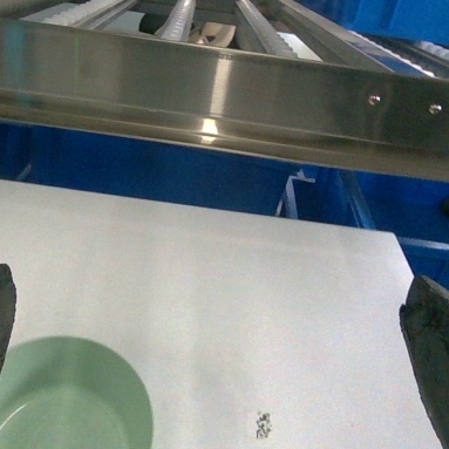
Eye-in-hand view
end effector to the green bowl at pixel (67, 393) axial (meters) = 0.129
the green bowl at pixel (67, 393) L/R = left
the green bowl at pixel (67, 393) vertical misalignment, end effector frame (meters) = down: 0.224
